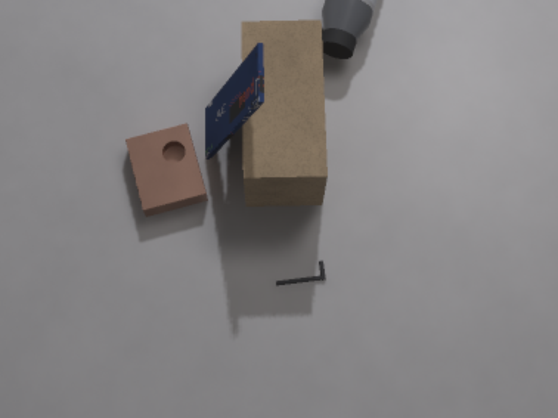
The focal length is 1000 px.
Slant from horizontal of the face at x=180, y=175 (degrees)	0 degrees
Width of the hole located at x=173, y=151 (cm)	1.9 cm
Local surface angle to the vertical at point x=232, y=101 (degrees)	20 degrees
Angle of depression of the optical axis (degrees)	75 degrees
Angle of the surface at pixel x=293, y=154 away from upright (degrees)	90 degrees
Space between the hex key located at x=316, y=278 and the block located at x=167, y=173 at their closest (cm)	8.8 cm
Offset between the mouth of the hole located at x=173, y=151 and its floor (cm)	1.2 cm
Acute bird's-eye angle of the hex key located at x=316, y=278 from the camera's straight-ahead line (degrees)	81 degrees
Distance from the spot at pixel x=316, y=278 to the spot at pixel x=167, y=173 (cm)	14.7 cm
